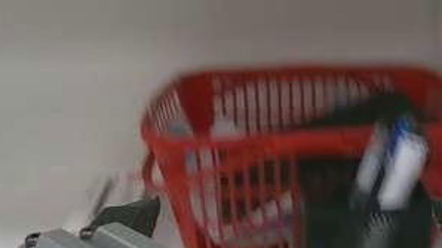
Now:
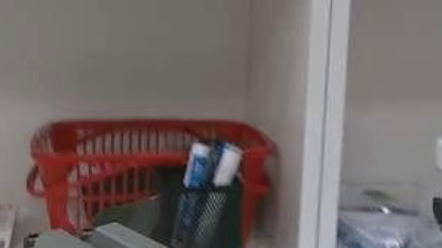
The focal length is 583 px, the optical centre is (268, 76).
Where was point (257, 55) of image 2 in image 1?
out of view
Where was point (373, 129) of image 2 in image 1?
out of view
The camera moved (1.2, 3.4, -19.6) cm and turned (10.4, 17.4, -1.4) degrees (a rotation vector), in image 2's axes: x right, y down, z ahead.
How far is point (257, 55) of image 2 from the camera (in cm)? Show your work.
Match in image 1: out of view, so can't triangulate
Depth by eye ~ 72.6 cm
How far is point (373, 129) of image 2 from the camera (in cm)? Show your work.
Match in image 1: out of view, so can't triangulate
Depth by eye ~ 83.3 cm
